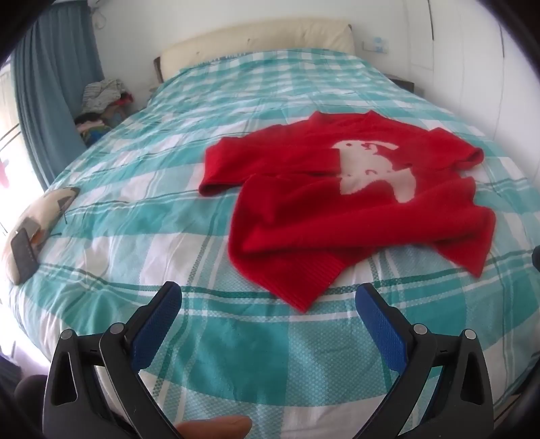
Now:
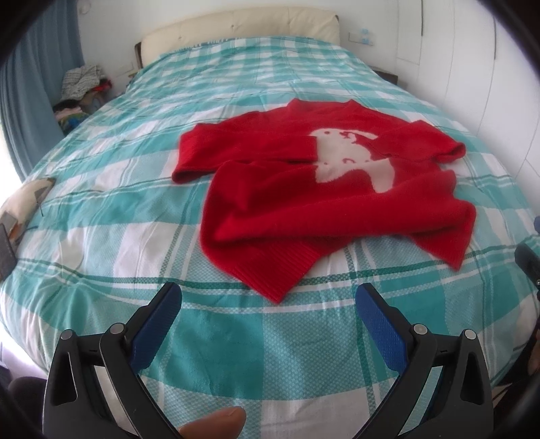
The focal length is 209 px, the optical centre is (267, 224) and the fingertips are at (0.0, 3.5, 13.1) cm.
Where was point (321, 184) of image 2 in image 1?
[345, 195]
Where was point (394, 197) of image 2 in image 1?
[416, 206]
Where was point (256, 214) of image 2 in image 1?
[282, 226]
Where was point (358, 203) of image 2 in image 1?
[381, 213]
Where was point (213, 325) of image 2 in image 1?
[239, 333]
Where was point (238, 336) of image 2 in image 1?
[263, 343]
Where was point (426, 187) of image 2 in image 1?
[446, 195]
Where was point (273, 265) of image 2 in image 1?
[300, 276]
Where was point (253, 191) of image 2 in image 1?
[279, 204]
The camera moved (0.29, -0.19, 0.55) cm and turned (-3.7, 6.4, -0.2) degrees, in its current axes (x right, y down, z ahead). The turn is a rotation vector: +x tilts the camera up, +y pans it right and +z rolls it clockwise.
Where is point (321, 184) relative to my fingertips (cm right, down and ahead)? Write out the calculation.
Match in image 1: (345, 195)
Lens distortion: small
Without the rotation = (345, 195) rotated by (3.7, -6.4, 0.2) degrees = (320, 183)
Disparity in x = 320 - 321 = -1 px, too small to triangulate
Depth ~ 22.8 cm
Right of the camera ~ 6.0 cm
Down from the camera ~ -4.6 cm
From the fingertips = (right, down, depth) - fingertips = (6.0, -4.6, 22.8) - (0.0, 3.5, 13.1) = (6.0, -8.1, 9.7) cm
Between the fingers? no
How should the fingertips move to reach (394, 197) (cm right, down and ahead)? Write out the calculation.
Match in image 1: (416, 206)
Lens distortion: too large to triangulate
Depth ~ 18.4 cm
Right of the camera ~ 13.0 cm
Down from the camera ~ -2.8 cm
From the fingertips = (right, down, depth) - fingertips = (13.0, -2.8, 18.4) - (0.0, 3.5, 13.1) = (13.0, -6.3, 5.3) cm
Between the fingers? no
